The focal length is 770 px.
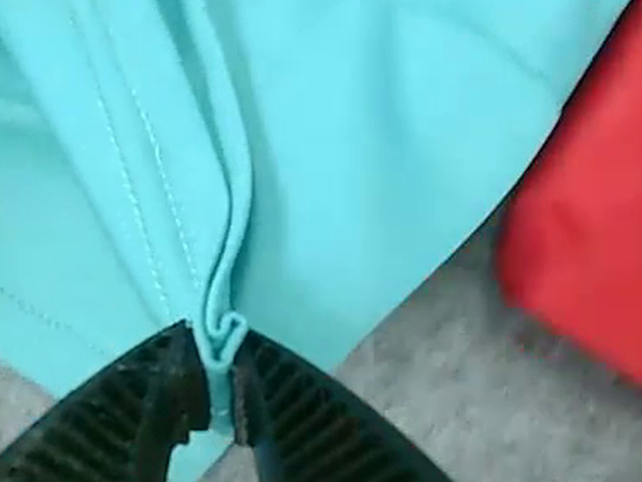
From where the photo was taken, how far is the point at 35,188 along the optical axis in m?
0.175

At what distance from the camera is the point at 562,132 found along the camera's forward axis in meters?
0.188

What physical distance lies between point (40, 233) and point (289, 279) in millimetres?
60

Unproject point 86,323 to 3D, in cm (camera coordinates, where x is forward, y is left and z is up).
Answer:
(18.2, 5.6, -2.0)

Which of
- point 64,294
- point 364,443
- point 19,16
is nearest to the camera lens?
point 364,443

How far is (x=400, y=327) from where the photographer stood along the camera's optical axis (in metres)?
0.205

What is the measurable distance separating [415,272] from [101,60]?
8.0 centimetres

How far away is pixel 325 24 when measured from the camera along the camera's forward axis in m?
0.170

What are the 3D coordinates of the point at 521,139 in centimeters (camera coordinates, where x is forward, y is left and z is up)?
(17.0, -4.3, 2.2)

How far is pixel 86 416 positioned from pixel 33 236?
0.278ft

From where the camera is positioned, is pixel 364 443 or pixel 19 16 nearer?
pixel 364 443

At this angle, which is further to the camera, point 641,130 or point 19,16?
point 641,130

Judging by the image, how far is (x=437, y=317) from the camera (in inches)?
8.12

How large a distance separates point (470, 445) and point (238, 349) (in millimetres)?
110

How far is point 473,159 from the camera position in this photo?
0.170m

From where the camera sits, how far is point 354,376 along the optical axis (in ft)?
0.680

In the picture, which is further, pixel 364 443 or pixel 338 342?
pixel 338 342

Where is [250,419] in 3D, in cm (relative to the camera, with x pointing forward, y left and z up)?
(11.9, 1.1, -2.7)

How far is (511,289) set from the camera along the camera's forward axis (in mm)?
183

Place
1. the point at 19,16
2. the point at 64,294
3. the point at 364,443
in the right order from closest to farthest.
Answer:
the point at 364,443, the point at 19,16, the point at 64,294

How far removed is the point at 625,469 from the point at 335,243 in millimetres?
120

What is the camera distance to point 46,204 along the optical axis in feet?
0.577

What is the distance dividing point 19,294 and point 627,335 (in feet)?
0.465
